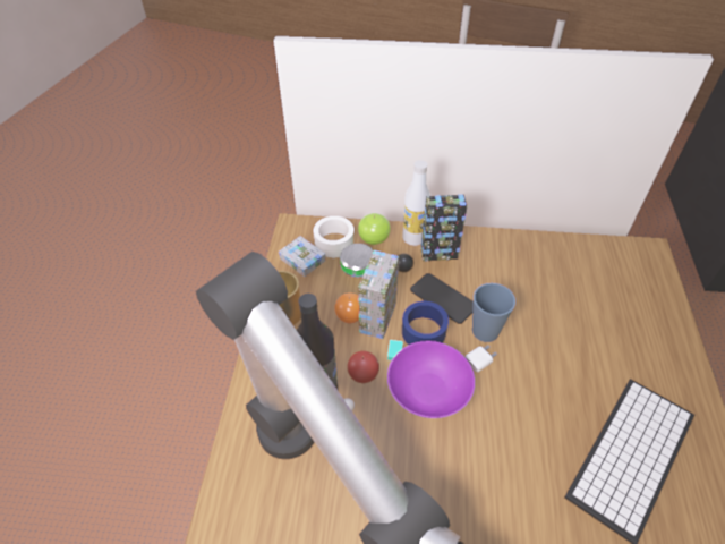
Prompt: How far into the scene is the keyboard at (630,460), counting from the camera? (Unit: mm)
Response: ~1043 mm.

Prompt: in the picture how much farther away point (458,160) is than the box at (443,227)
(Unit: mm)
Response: ~274 mm.

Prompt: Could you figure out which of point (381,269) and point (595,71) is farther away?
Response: Point (595,71).

